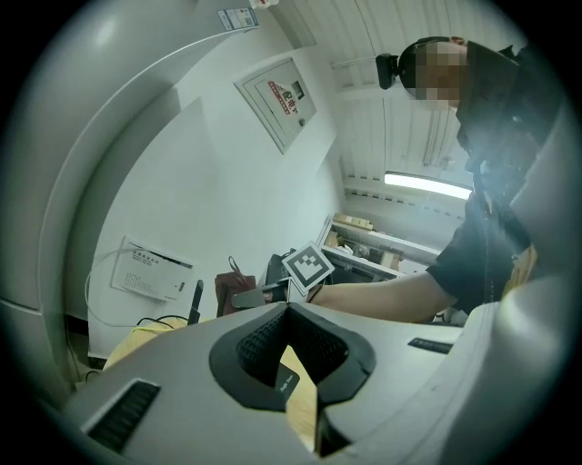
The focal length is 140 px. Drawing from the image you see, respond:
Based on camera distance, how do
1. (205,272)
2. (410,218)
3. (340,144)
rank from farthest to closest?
(410,218)
(340,144)
(205,272)

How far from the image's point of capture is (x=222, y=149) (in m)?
0.505

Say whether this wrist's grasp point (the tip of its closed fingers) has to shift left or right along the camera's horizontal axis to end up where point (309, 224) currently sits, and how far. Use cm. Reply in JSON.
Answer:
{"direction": "right", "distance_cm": 24.9}

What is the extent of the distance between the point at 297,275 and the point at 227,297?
142 mm

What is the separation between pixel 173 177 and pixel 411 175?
2.116 m

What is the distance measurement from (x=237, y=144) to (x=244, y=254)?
1.918 feet

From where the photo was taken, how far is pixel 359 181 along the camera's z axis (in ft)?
7.465

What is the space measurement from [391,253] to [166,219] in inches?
95.34

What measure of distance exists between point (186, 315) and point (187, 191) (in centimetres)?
62.2

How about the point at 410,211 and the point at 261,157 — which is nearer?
the point at 261,157

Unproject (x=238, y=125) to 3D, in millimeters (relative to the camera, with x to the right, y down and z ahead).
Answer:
(-234, -494, 517)

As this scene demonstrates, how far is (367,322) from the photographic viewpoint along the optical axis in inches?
2.62

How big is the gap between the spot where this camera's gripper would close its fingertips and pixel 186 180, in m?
0.582

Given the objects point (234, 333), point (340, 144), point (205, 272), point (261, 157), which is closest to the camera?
point (234, 333)

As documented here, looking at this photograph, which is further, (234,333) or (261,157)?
(261,157)

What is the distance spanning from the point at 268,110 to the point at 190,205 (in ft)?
2.084

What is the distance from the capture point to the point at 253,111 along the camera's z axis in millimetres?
537

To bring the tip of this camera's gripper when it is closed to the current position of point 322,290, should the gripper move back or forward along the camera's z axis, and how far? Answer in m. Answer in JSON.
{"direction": "forward", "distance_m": 0.121}

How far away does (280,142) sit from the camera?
28.76 inches

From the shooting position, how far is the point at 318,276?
0.209 metres

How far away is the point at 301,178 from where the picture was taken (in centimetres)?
99.5

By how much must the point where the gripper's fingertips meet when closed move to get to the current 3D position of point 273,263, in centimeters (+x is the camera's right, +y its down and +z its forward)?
(-12.9, 18.1, 88.8)

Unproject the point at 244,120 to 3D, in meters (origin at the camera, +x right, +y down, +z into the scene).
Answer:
(-0.215, -0.532, 0.524)

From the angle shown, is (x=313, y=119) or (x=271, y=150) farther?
(x=313, y=119)

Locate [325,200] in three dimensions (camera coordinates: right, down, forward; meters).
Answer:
(0.512, -0.466, 1.916)

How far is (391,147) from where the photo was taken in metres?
1.431

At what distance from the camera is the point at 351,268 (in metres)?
2.241
